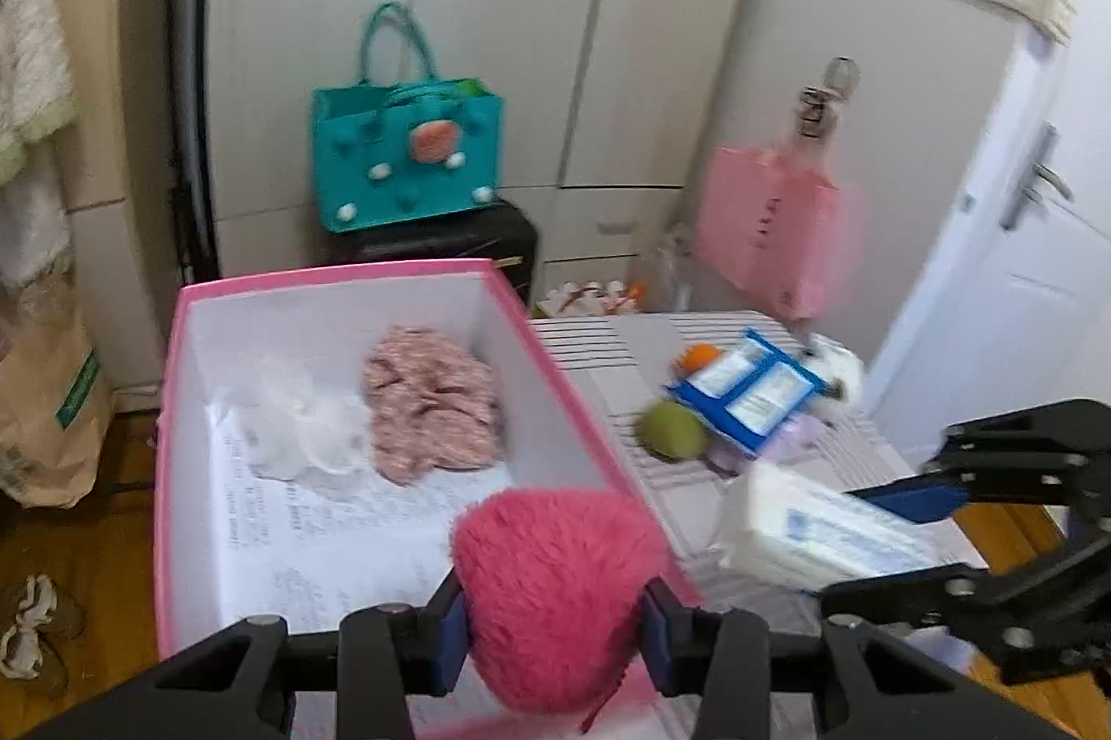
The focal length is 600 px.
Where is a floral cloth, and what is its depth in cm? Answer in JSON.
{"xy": [431, 406], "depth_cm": 38.4}
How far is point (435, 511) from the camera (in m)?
0.365
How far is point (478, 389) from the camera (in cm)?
39.2
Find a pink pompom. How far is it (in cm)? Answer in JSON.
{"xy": [555, 590], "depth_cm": 12.8}
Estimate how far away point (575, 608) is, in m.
0.127
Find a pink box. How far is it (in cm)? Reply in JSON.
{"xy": [171, 430], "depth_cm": 24.1}
